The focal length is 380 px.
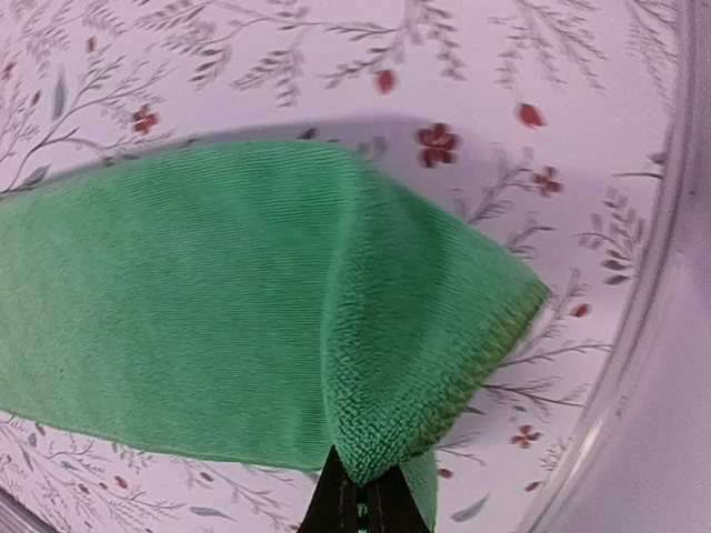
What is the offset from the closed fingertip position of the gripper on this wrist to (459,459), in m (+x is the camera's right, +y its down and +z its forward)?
(0.047, 0.040, 0.065)

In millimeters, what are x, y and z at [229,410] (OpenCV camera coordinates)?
(-59, 68, 159)

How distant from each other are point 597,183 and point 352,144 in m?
0.10

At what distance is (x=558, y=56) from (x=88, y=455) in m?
0.35

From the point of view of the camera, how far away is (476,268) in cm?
11.8

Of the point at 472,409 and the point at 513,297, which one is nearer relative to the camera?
the point at 513,297

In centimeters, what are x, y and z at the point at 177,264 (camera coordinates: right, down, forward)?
(-7.7, 0.1, 14.9)

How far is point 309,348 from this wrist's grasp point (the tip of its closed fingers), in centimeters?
6.2

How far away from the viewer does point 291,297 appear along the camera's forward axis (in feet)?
0.48

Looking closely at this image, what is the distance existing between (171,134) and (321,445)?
152 mm

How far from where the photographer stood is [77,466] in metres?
0.20

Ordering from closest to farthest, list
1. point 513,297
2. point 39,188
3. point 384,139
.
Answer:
point 513,297, point 384,139, point 39,188

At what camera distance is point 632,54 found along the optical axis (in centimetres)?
11.6

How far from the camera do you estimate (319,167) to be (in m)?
0.13

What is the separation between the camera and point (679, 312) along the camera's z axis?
0.427 feet

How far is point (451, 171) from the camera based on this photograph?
13.6 cm

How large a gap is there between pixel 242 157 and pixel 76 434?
8.64 inches

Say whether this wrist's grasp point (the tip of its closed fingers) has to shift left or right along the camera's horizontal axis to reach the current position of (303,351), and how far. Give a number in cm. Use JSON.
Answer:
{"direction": "left", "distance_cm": 2.3}

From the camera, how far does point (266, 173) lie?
0.447 ft

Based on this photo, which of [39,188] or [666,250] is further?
[39,188]

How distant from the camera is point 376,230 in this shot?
0.12 meters

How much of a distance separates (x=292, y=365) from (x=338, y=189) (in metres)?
0.07

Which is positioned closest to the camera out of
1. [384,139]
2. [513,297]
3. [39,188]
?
[513,297]

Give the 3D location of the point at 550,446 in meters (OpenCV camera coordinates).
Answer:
(0.094, 0.089, 0.153)

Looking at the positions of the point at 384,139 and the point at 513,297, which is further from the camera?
the point at 384,139

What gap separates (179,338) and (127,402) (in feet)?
0.20

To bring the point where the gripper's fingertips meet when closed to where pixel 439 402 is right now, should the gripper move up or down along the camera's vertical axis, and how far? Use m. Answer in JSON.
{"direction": "up", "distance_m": 0.019}
